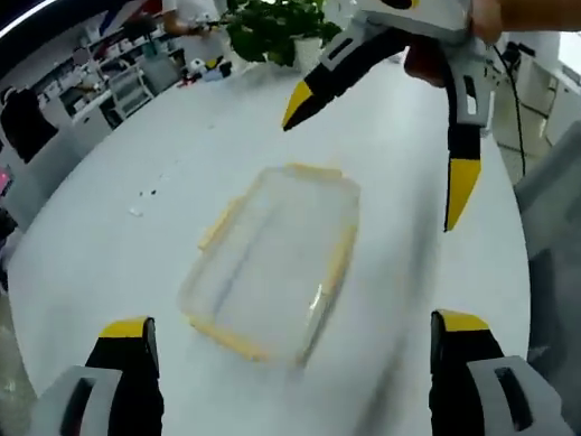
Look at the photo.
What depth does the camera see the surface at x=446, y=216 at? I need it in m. about 0.131 meters
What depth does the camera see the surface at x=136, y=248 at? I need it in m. about 0.303 meters
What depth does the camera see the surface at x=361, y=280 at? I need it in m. about 0.229 meters
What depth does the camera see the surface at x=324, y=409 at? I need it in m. about 0.155 meters
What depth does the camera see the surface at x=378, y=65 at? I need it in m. about 0.628 meters
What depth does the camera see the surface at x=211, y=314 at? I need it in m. about 0.229 meters
